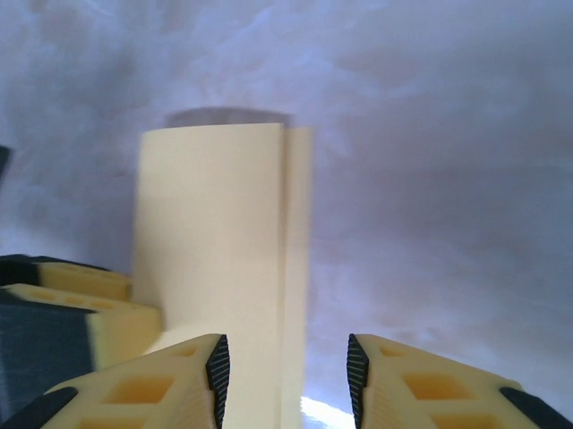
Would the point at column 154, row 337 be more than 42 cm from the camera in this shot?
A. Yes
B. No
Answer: B.
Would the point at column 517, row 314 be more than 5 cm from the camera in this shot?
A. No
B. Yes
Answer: B.
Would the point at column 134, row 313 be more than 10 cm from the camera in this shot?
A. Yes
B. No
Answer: A.
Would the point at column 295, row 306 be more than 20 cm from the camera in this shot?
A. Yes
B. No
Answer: B.
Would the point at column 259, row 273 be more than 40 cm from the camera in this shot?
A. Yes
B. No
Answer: B.
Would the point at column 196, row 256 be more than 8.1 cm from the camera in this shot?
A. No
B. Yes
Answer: B.
